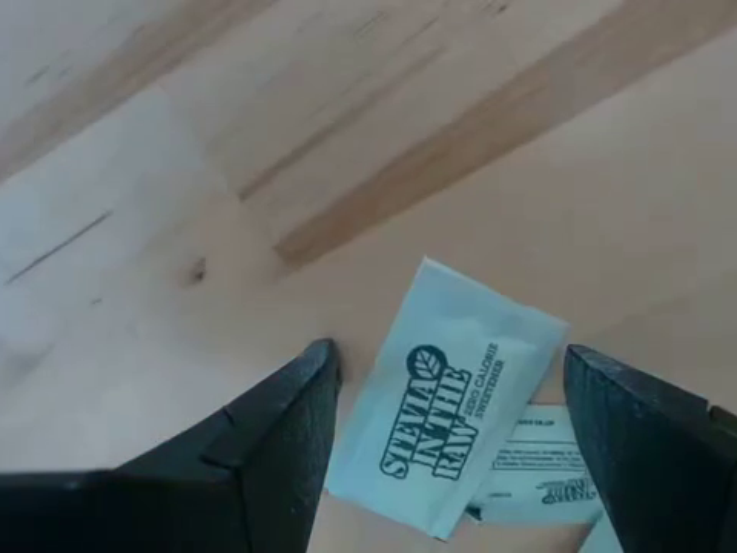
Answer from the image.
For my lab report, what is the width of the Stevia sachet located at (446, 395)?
3.5 centimeters, roughly.
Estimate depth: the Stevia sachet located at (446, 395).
11.2 centimeters.
